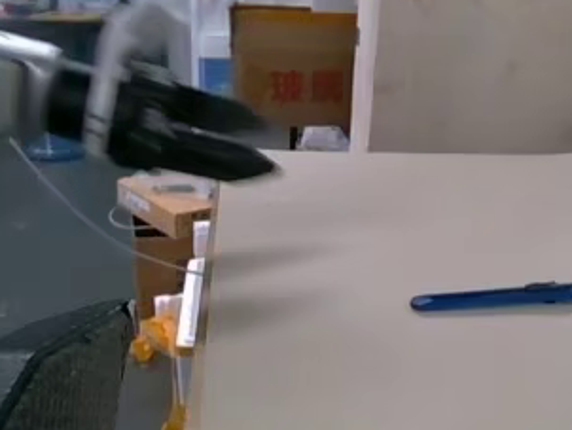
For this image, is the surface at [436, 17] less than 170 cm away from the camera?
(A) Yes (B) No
(A) Yes
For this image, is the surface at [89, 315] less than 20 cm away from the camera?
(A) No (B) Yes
(B) Yes
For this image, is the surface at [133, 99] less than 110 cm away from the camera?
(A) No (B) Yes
(B) Yes
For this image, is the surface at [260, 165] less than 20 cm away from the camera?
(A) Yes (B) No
(B) No
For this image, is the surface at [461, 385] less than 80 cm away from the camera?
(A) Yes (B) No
(A) Yes
